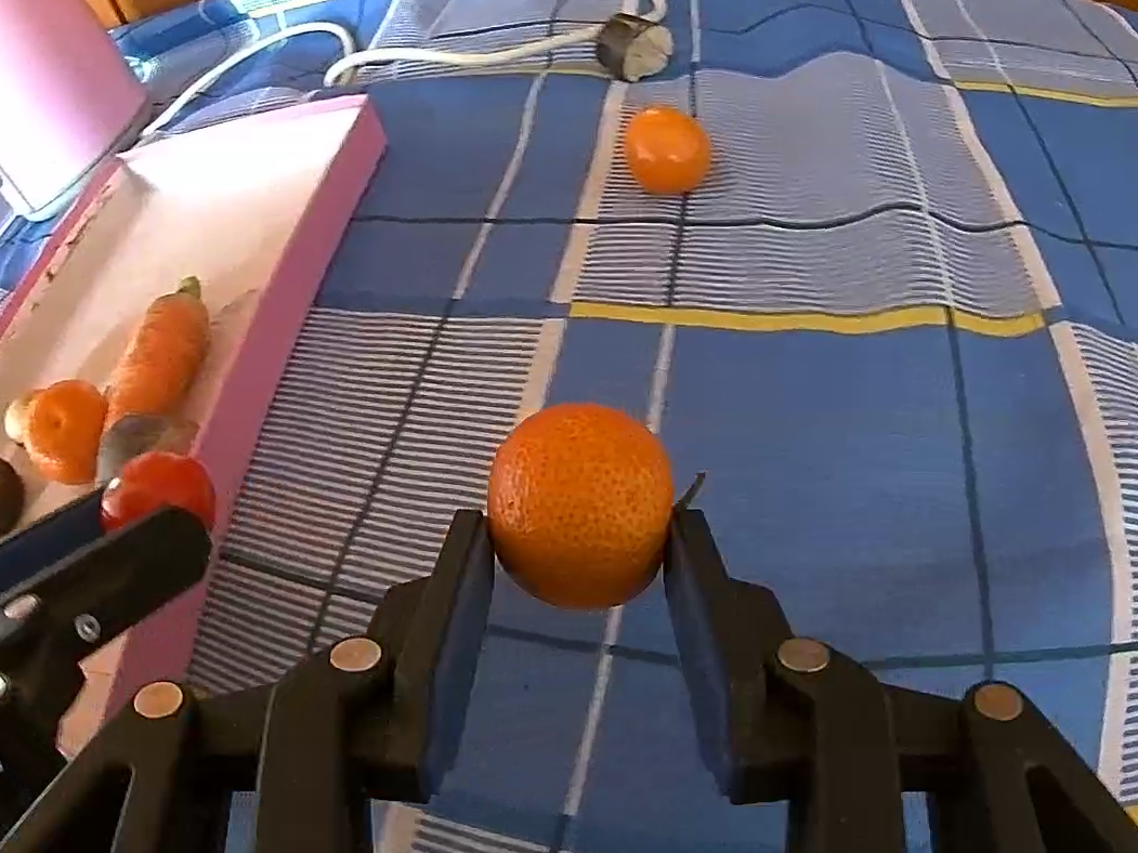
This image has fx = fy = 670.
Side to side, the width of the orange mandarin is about 0.032 m.
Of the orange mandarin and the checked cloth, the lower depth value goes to the orange mandarin.
